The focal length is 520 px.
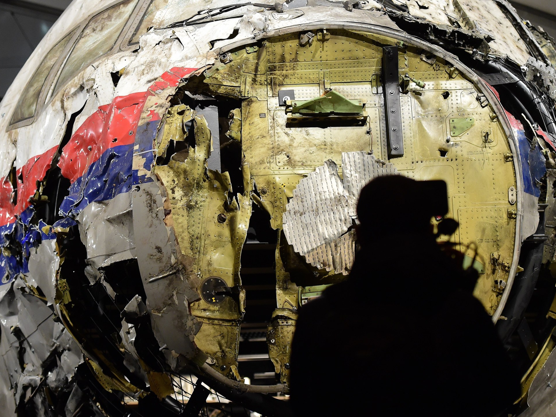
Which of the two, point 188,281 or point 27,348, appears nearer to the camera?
point 188,281

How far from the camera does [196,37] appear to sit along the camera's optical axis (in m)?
4.27

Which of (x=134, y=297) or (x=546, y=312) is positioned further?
(x=546, y=312)

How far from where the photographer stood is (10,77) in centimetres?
856

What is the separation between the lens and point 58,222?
3854 millimetres

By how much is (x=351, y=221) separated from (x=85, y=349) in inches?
89.1

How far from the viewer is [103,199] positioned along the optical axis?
373 cm

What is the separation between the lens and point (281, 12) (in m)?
4.30

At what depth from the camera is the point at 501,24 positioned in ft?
17.3

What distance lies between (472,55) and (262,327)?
158 inches

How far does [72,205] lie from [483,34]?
12.3 ft

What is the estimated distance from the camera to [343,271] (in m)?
3.73

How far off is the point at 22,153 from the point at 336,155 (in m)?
2.89

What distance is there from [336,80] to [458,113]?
0.99 meters

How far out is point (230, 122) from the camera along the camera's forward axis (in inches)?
161

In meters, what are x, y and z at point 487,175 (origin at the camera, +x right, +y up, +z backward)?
(1.62, 0.26, -4.04)

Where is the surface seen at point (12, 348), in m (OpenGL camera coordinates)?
(-2.28, -1.20, -4.42)

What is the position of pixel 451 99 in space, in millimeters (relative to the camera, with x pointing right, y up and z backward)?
(1378, 867, -4127)

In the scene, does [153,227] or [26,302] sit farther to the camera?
[26,302]

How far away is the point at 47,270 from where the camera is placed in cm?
397

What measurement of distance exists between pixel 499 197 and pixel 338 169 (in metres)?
1.28
